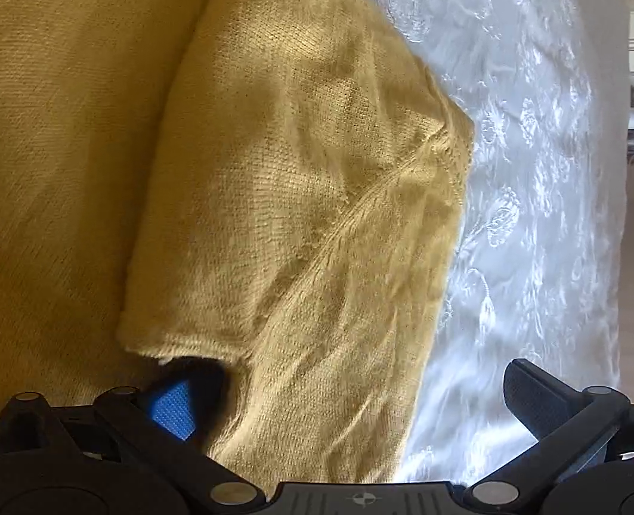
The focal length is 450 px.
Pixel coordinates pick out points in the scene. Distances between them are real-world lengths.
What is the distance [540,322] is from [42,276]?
0.480m

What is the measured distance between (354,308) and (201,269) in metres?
0.067

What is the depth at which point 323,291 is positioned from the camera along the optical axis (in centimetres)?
15.2

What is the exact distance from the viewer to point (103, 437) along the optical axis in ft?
0.273

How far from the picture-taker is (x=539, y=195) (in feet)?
1.393

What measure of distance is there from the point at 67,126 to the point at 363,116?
105 mm

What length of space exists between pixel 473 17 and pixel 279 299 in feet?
0.886

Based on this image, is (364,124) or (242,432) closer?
(242,432)

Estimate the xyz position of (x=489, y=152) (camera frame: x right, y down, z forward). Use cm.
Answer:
(12.8, -7.9, 30.7)

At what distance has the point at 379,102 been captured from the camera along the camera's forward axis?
0.165 metres

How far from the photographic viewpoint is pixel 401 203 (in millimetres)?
180

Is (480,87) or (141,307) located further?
(480,87)

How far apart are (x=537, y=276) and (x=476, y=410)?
187 mm

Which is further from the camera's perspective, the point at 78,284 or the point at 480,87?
the point at 480,87

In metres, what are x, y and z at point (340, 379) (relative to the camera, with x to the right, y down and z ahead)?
(0.008, 0.046, 0.161)

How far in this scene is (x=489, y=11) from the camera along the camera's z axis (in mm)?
306

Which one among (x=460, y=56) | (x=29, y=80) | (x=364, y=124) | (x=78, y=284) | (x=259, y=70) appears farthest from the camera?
(x=460, y=56)

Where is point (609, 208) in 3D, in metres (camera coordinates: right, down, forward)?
(0.679, -0.117, 0.871)

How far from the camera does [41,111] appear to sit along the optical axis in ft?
0.288

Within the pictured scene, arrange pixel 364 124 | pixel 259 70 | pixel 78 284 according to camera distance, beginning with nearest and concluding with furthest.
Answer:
pixel 78 284 → pixel 259 70 → pixel 364 124

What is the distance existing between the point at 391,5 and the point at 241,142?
0.145 metres

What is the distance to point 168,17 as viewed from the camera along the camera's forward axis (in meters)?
0.112

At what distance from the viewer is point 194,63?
113 mm
